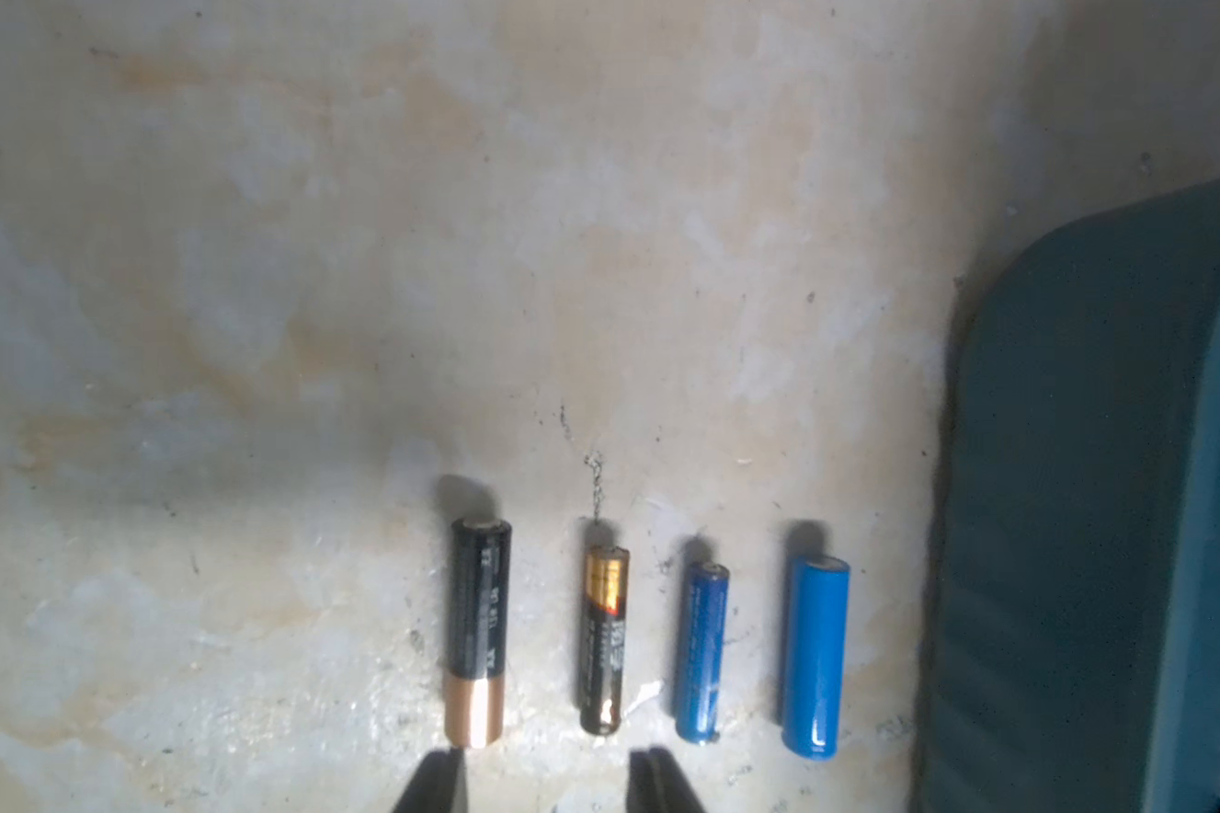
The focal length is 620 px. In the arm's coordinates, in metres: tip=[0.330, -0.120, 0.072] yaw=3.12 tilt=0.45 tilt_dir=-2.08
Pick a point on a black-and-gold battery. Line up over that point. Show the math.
Black-and-gold battery: pixel (484, 535)
Going straight down, the gripper lands at: (514, 627)
Gap right in the image ≈ -0.009 m
Gap up in the image ≈ 0.025 m
Image right, in the arm's axes = (cos(yaw), sin(yaw)) = (cos(3.12), sin(3.12)) = (-1.000, 0.022)
Image up, in the arm's axes = (-sin(yaw), cos(yaw)) = (-0.022, -1.000)
Move = gap right * image right + gap up * image up = -0.009 * (-1.000, 0.022) + 0.025 * (-0.022, -1.000) = (0.008, -0.025) m
New position = tip + move = (0.330, -0.120) + (0.008, -0.025) = (0.338, -0.145) m
Length of the move = sqrt(0.008^2 + (-0.025)^2) = 0.026 m
Lined up already (within 0.02 m)? 0.026 >= 0.02, so no
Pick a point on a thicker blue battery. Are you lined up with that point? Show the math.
Thicker blue battery: pixel (820, 574)
Going straight down, the gripper lands at: (514, 627)
Gap right in the image ≈ 0.076 m
Gap up in the image ≈ 0.011 m
Image right, in the arm's axes = (cos(yaw), sin(yaw)) = (cos(3.12), sin(3.12)) = (-1.000, 0.022)
Image up, in the arm's axes = (-sin(yaw), cos(yaw)) = (-0.022, -1.000)
Move = gap right * image right + gap up * image up = 0.076 * (-1.000, 0.022) + 0.011 * (-0.022, -1.000) = (-0.076, -0.009) m
New position = tip + move = (0.330, -0.120) + (-0.076, -0.009) = (0.254, -0.129) m
Length of the move = sqrt((-0.076)^2 + (-0.009)^2) = 0.077 m
Lined up (within 0.02 m)? 0.077 >= 0.02, so no
